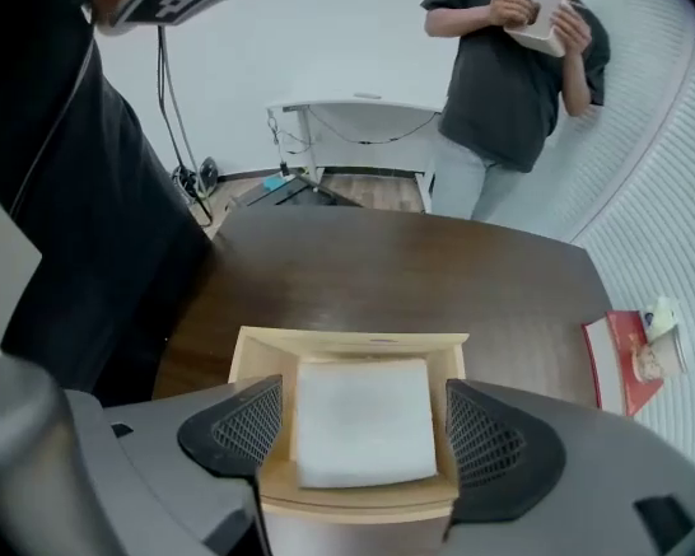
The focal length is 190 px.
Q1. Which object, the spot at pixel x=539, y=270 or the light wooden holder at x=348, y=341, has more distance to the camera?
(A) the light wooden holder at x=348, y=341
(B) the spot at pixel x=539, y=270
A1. (B) the spot at pixel x=539, y=270

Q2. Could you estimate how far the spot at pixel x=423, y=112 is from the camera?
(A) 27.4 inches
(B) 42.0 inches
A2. (B) 42.0 inches

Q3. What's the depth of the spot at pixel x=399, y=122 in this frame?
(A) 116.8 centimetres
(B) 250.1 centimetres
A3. (A) 116.8 centimetres

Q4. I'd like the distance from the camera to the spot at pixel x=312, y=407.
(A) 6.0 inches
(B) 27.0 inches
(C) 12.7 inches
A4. (A) 6.0 inches

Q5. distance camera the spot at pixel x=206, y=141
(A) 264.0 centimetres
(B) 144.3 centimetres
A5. (B) 144.3 centimetres

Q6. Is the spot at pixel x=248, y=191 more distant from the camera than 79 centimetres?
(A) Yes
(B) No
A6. (A) Yes

